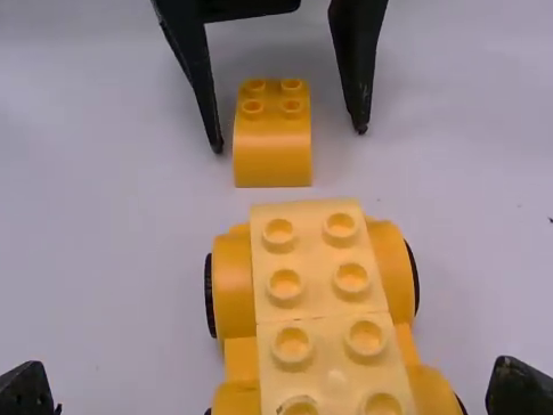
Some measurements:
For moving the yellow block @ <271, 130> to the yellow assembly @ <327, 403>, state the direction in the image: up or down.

down

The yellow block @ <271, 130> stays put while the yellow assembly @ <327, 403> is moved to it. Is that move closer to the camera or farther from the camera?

farther

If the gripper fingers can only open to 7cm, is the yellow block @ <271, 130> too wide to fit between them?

no

